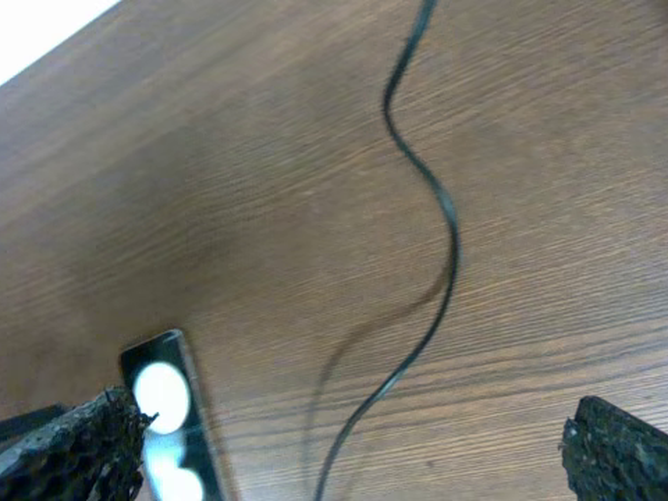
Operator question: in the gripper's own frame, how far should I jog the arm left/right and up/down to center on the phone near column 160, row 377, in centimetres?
left 16.1 centimetres, then down 17.3 centimetres

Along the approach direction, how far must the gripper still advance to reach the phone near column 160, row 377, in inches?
8.4 inches

